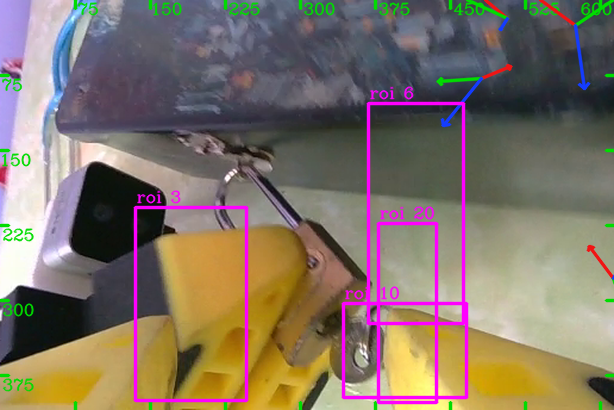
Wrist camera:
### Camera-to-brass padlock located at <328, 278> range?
Around 117 mm.

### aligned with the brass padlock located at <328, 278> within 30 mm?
Yes.

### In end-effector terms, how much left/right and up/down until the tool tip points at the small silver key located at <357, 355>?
Right 19 mm; down 18 mm.

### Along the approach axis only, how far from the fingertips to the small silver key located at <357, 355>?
Around 11 mm.

